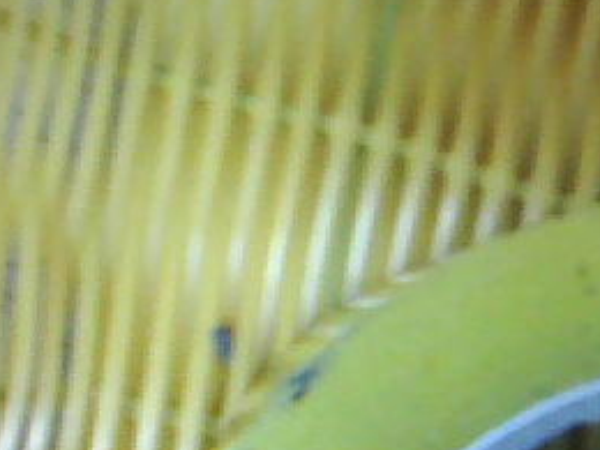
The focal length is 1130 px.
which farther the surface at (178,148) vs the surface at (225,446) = surface at (178,148)
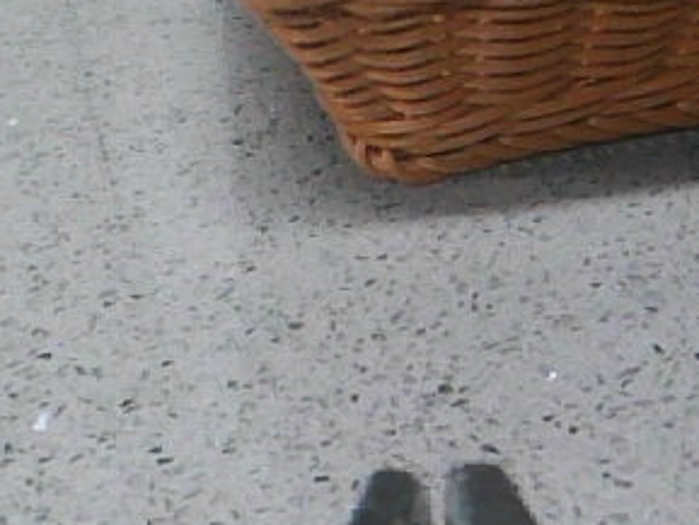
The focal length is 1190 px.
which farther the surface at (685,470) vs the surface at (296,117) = surface at (296,117)
